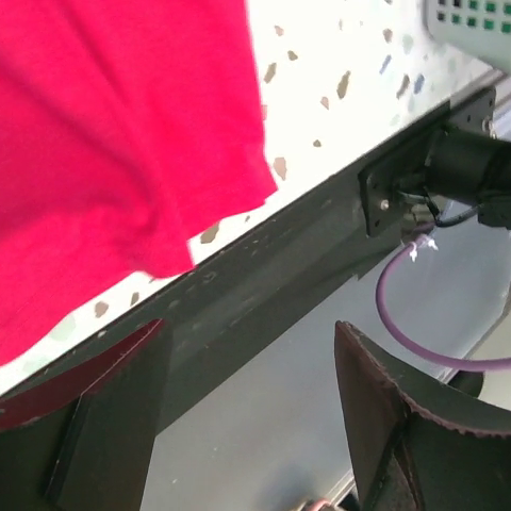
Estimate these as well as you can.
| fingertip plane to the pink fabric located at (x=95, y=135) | 7.8 cm |
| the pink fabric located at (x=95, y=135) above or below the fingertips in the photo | Above |
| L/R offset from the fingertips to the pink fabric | Left by 6.8 cm |
